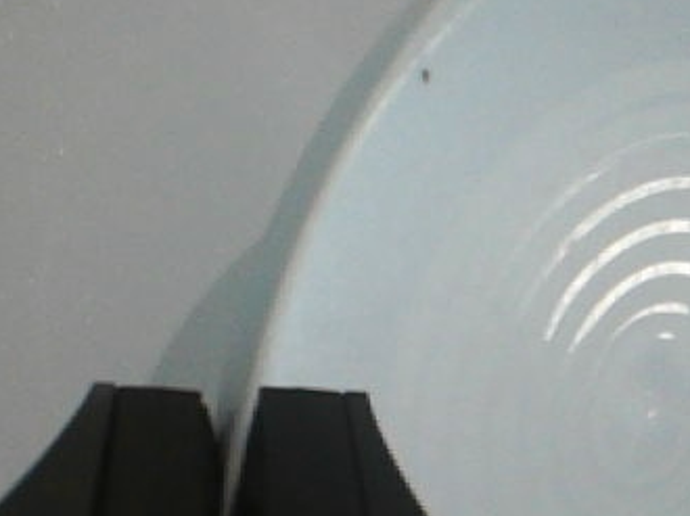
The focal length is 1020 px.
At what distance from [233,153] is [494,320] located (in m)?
0.072

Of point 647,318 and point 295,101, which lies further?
point 295,101

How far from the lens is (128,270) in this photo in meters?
0.194

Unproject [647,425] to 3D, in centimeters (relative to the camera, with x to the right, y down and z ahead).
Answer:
(4.8, 2.7, 17.4)

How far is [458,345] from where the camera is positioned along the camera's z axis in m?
0.153

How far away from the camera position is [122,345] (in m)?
0.195

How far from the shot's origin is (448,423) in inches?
6.09

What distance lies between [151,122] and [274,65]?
30 millimetres

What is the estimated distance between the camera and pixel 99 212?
0.190 meters

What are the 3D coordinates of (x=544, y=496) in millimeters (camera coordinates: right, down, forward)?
(31, 37, 166)

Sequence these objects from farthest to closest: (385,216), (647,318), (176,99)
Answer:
1. (176,99)
2. (647,318)
3. (385,216)

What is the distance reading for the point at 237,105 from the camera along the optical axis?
0.203 m

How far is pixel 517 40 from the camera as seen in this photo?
147 millimetres

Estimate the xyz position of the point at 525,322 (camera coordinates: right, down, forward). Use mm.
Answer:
(27, 10, 158)

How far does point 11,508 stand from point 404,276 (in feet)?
0.242

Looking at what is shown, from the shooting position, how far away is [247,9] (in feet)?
0.666

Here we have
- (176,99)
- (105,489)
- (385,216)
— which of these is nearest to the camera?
(105,489)

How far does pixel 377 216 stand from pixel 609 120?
41 mm

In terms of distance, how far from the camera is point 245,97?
0.670ft

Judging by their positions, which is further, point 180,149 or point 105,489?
point 180,149

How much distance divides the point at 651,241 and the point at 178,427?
0.091 meters

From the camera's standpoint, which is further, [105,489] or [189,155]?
[189,155]
